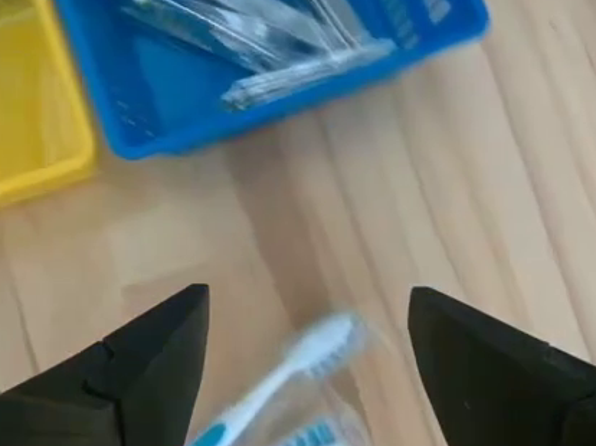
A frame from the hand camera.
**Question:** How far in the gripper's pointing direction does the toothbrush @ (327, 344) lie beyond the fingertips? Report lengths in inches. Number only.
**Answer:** 3.3

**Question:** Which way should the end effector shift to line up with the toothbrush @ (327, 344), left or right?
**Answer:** right

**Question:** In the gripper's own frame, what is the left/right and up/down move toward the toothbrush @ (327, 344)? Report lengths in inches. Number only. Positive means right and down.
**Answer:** [0.5, 2.8]

